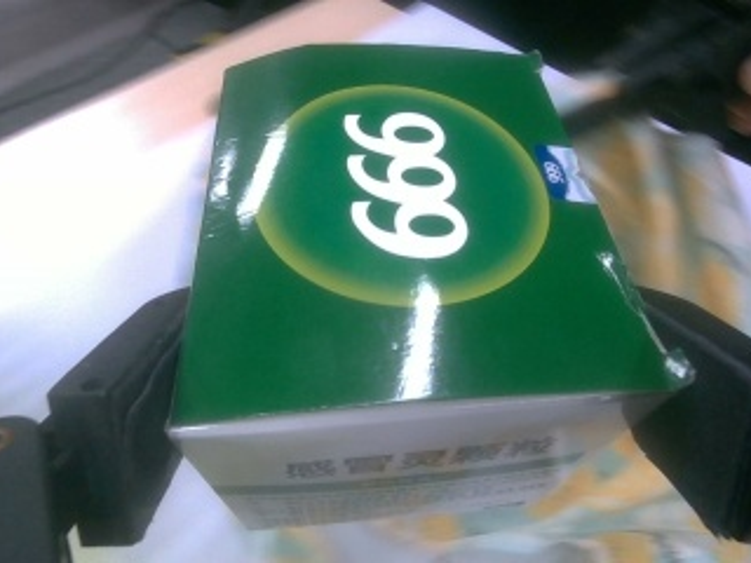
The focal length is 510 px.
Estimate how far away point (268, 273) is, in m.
0.07
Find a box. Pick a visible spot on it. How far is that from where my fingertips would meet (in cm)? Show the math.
Where the fingertips would meet: pixel (405, 315), depth ≈ 11.4 cm
Box: pixel (421, 353), depth ≈ 6.9 cm
Forward = object depth − fingertip depth = 6.9 − 11.4 = -4.5 cm
Right of the fingertips ≈ -0.2 cm
Down from the fingertips ≈ 0.2 cm
Distance = √(forward² + right² + down²) = √((-4.5)² + (-0.2)² + 0.2²) = 4.5 cm
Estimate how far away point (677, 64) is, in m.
0.22
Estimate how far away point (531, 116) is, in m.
0.09
